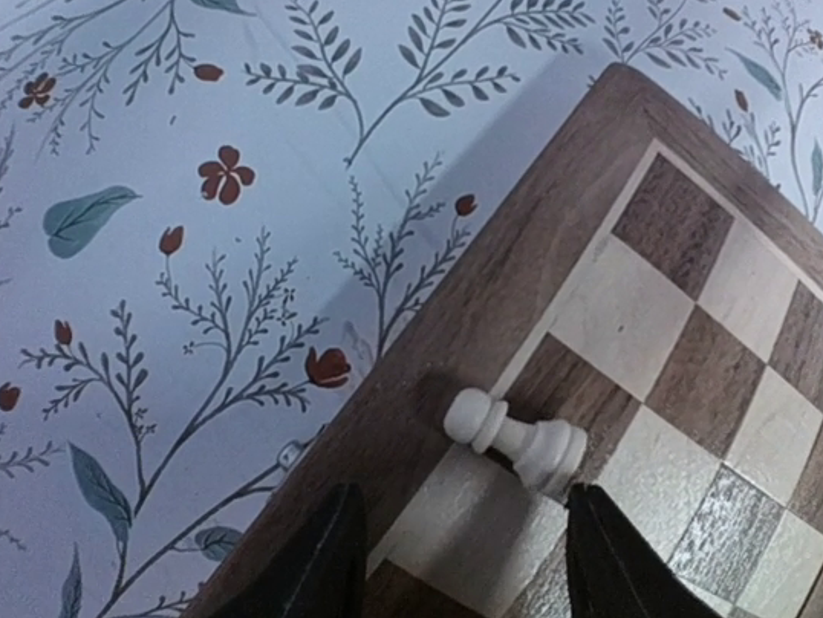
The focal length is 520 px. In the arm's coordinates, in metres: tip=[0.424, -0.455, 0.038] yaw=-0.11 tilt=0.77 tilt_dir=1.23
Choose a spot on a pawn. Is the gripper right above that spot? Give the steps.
Pawn: pixel (546, 452)
Going straight down, the gripper lands at: (459, 502)
Error right in the picture ~ 0.016 m
Error up in the picture ~ 0.011 m
Picture right, in the arm's axes = (cos(yaw), sin(yaw)) = (cos(-0.11), sin(-0.11)) = (0.994, -0.110)
Picture up, in the arm's axes = (-sin(yaw), cos(yaw)) = (0.110, 0.994)
Move = error right * picture right + error up * picture up = 0.016 * (0.994, -0.110) + 0.011 * (0.110, 0.994) = (0.017, 0.009) m
Target = tip + move = (0.424, -0.455) + (0.017, 0.009) = (0.441, -0.446) m
Distance to move = sqrt(0.017**2 + 0.009**2) = 0.019 m
Lined up (within 0.02 m)? 0.019 < 0.02, so yes
